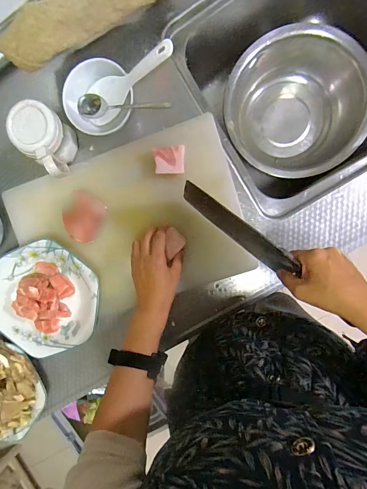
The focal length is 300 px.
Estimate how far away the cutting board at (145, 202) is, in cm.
53.8
